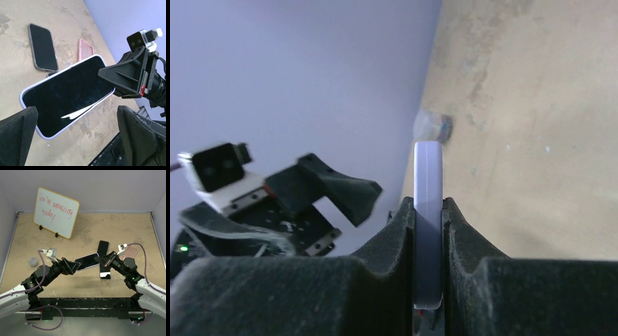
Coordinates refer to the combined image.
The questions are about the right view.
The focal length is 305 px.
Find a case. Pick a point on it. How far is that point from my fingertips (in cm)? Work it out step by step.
Where the fingertips would meet: at (429, 203), depth ≈ 15.0 cm
Case: at (428, 203), depth ≈ 11.7 cm
Ahead = object depth - fingertip depth = 11.7 - 15.0 = -3.3 cm
Right of the fingertips ≈ 0.0 cm
Down from the fingertips ≈ -0.3 cm
Straight-line distance = sqrt(ahead^2 + right^2 + down^2) = sqrt((-3.3)^2 + 0.0^2 + (-0.3)^2) = 3.3 cm
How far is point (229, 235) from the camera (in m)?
0.231
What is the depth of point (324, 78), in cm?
70.4
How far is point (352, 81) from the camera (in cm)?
72.5
